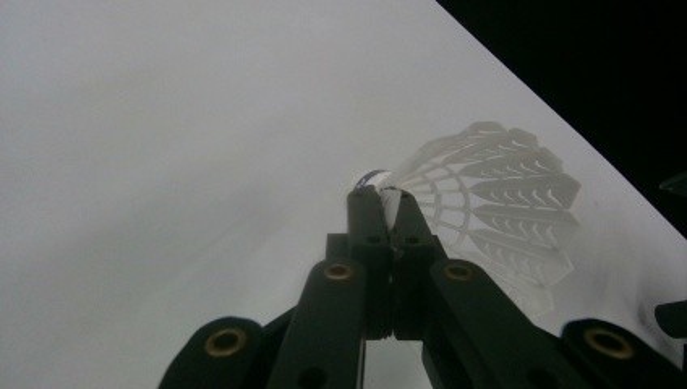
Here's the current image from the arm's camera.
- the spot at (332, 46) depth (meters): 0.283
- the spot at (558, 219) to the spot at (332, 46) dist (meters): 0.214
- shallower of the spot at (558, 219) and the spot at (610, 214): spot at (558, 219)
